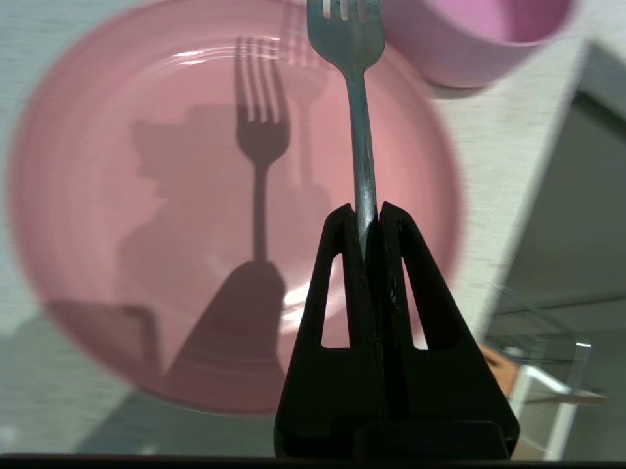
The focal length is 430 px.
Which is the more distant of point column 4, row 286 and point column 482, row 131? Use a full sentence.
Answer: Depth comparison of point column 4, row 286 and point column 482, row 131: the farther is point column 482, row 131.
Give me the depth of point column 293, row 122. Use mm. No need to be exact. Use a full sentence.
Answer: In camera coordinates, point column 293, row 122 has a depth of 223 millimetres.
Distance of point column 214, row 70 from the lens (mm)? No need to be exact. Use a full sentence.
Answer: As far as I can tell, point column 214, row 70 is 222 millimetres from the camera.
What's the camera depth reading for point column 488, row 214 (mm)? No need to be exact. Tell me briefly.
Answer: Point column 488, row 214 is at a depth of 242 millimetres.
Is point column 54, row 375 in excess of 400 millimetres from the lens? (Y/N)
Answer: N
